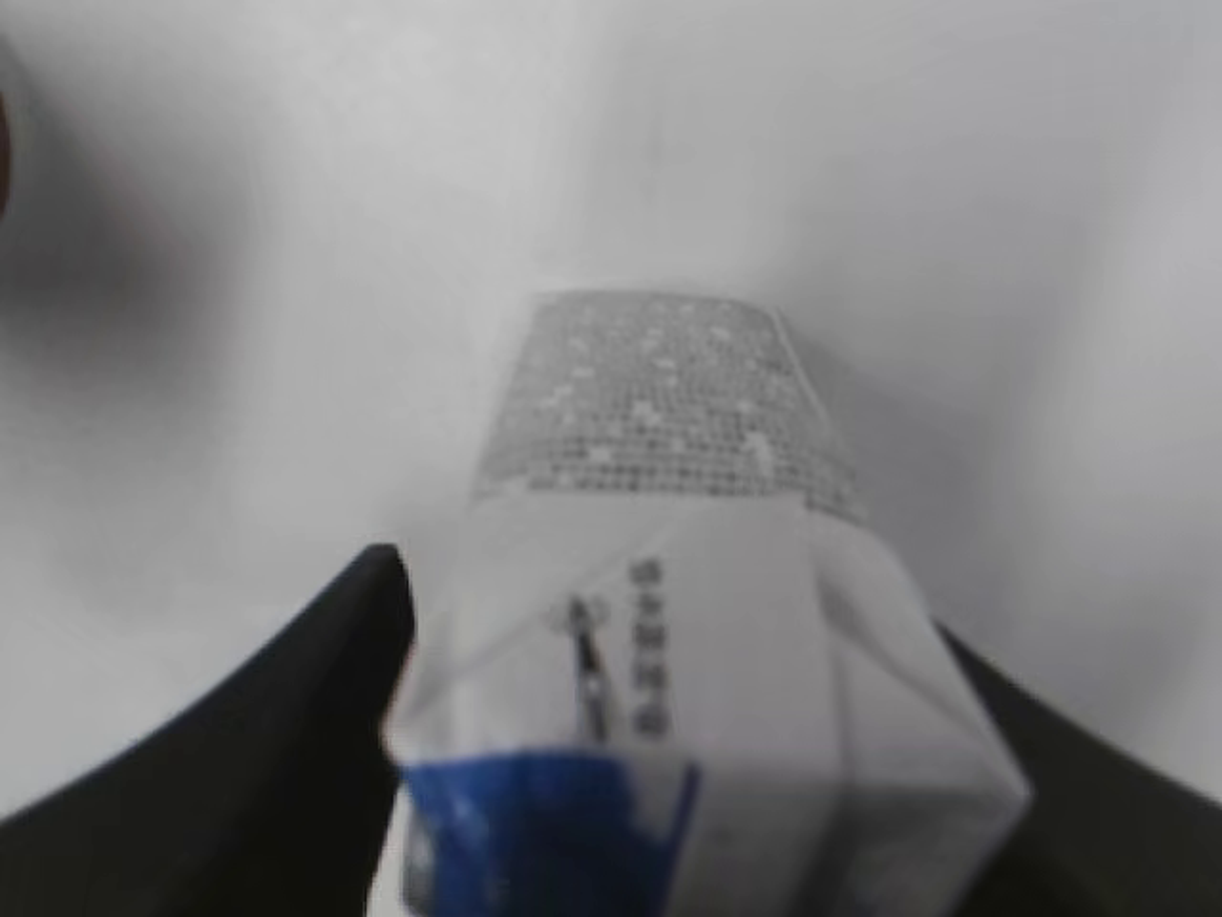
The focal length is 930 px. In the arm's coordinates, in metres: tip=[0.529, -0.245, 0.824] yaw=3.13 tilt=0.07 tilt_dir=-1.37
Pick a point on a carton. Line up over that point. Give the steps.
Carton: at (650, 402)
Spot straight below the gripper: (605, 489)
Error right in the picture ≈ 0.005 m
Error up in the picture ≈ 0.039 m
Picture right, in the arm's axes = (cos(yaw), sin(yaw)) = (cos(3.13), sin(3.13)) = (-1.000, 0.012)
Picture up, in the arm's axes = (-sin(yaw), cos(yaw)) = (-0.012, -1.000)
Move = error right · picture right + error up · picture up = 0.005 · (-1.000, 0.012) + 0.039 · (-0.012, -1.000) = (-0.005, -0.039) m
Goal = tip + move = (0.529, -0.245) + (-0.005, -0.039) = (0.524, -0.284) m
Length of the move = √((-0.005)² + (-0.039)²) = 0.039 m
Already lined up (within 0.02 m)? 0.039 ≥ 0.02, so no
